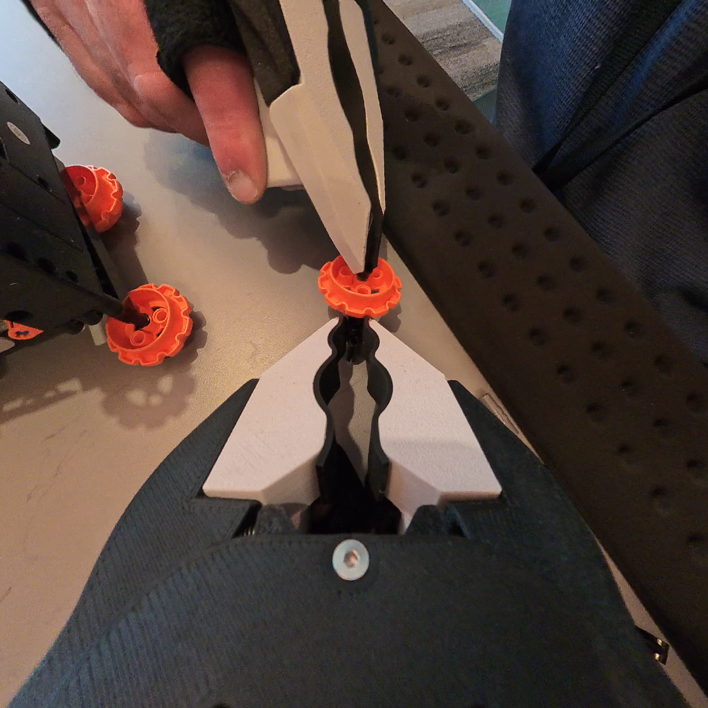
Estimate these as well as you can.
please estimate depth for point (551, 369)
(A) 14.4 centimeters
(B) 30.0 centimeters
A
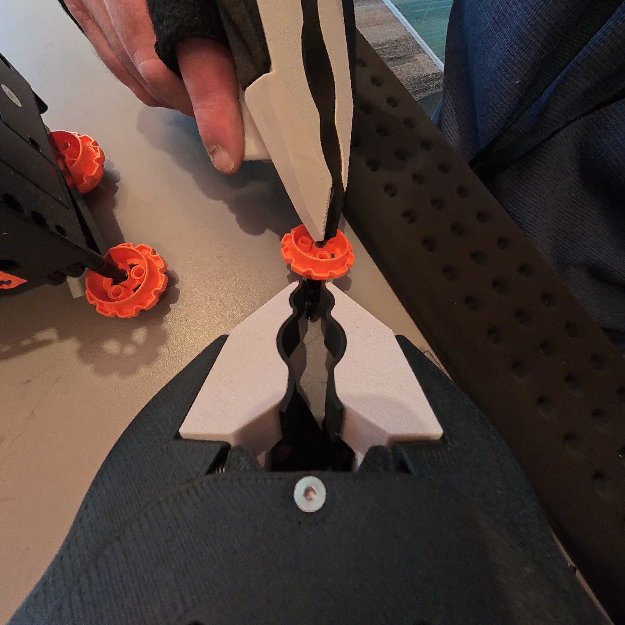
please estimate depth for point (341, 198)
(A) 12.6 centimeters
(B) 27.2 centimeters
A
